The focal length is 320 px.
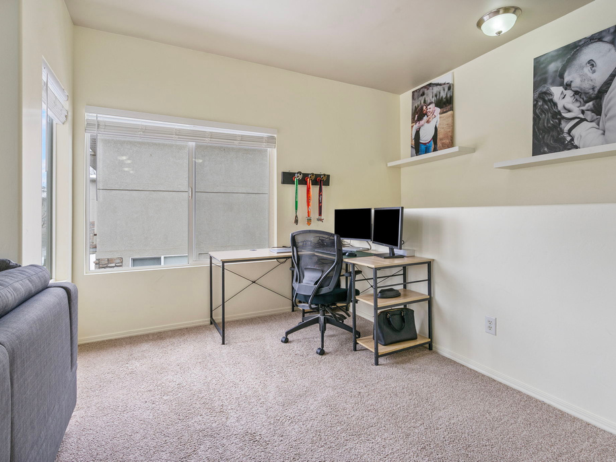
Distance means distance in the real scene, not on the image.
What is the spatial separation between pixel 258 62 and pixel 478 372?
363 centimetres

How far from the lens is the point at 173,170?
10.9 ft

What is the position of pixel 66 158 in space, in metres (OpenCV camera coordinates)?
(-2.06, -0.62, 2.75)

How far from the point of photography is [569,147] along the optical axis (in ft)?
8.73

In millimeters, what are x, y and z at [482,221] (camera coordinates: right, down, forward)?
(1292, -67, 2414)

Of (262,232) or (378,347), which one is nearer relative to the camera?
(378,347)

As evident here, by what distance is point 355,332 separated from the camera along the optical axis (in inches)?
109

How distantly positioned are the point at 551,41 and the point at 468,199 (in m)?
1.53

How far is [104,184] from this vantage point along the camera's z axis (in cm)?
304

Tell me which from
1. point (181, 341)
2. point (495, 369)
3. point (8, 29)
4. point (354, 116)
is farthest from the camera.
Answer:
point (354, 116)

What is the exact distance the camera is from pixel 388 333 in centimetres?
266

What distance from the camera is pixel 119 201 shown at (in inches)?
122

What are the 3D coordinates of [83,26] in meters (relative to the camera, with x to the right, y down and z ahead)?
(-2.00, -1.83, 2.88)

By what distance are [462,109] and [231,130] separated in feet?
8.45

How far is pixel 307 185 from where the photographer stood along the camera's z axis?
152 inches

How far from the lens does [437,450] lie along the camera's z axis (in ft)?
5.26

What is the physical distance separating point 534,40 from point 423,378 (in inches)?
122

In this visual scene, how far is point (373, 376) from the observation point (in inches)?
92.0

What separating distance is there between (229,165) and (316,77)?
5.11 feet

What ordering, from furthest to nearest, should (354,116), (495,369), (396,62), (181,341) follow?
(354,116)
(396,62)
(181,341)
(495,369)

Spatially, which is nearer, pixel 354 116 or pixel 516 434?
pixel 516 434

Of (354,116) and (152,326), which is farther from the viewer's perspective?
(354,116)

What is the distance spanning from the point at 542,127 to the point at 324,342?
2699 mm
